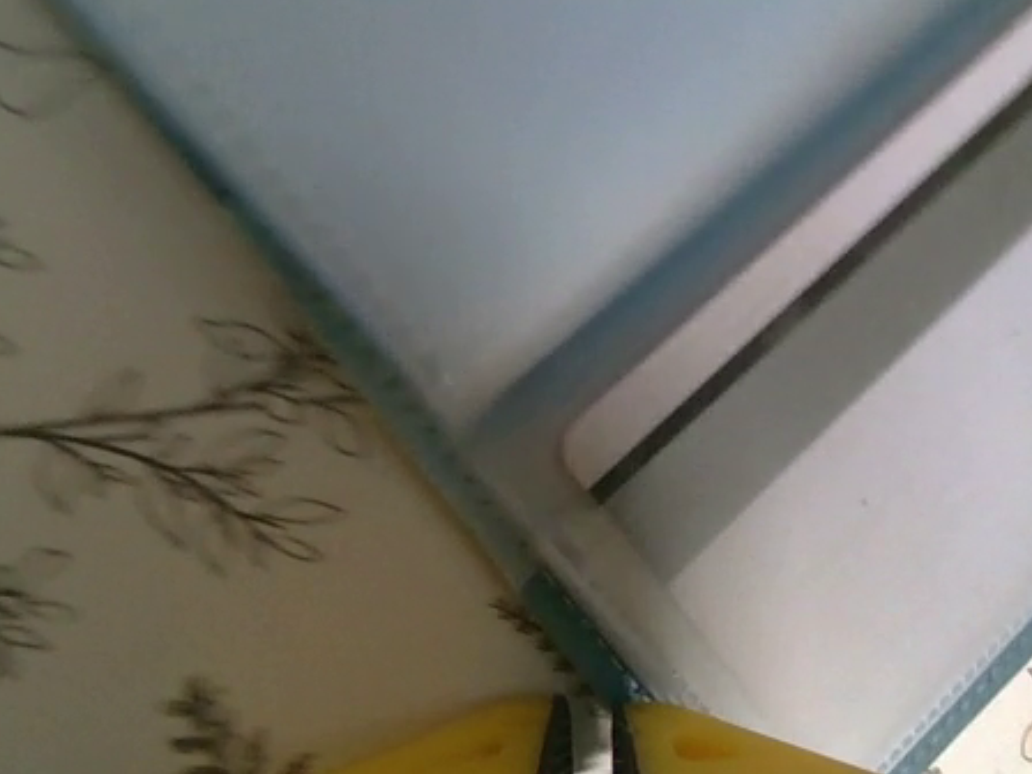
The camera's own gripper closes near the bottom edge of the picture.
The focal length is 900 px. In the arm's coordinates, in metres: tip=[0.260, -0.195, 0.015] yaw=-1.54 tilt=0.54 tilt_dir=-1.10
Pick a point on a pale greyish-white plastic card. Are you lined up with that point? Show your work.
Pale greyish-white plastic card: pixel (848, 319)
Spot straight below the gripper: (589, 733)
Error right in the image ≈ 0.024 m
Error up in the image ≈ 0.043 m
Image right, in the arm's axes = (cos(yaw), sin(yaw)) = (cos(-1.54), sin(-1.54)) = (0.031, -1.000)
Image up, in the arm's axes = (-sin(yaw), cos(yaw)) = (1.000, 0.031)
Move = error right × image right + error up × image up = 0.024 × (0.031, -1.000) + 0.043 × (1.000, 0.031) = (0.044, -0.023) m
Target = tip + move = (0.260, -0.195) + (0.044, -0.023) = (0.304, -0.218) m
Length of the move = √(0.044² + (-0.023)²) = 0.050 m
Lined up (within 0.02 m)? 0.050 ≥ 0.02, so no
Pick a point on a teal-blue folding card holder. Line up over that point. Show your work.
Teal-blue folding card holder: pixel (595, 65)
Spot straight below the gripper: (589, 733)
Error right in the image ≈ 0.001 m
Error up in the image ≈ 0.067 m
Image right, in the arm's axes = (cos(yaw), sin(yaw)) = (cos(-1.54), sin(-1.54)) = (0.031, -1.000)
Image up, in the arm's axes = (-sin(yaw), cos(yaw)) = (1.000, 0.031)
Move = error right × image right + error up × image up = 0.001 × (0.031, -1.000) + 0.067 × (1.000, 0.031) = (0.067, 0.001) m
Target = tip + move = (0.260, -0.195) + (0.067, 0.001) = (0.327, -0.194) m
Length of the move = √(0.067² + 0.001²) = 0.067 m
Lined up before the move (within 0.02 m)? 0.067 ≥ 0.02, so no
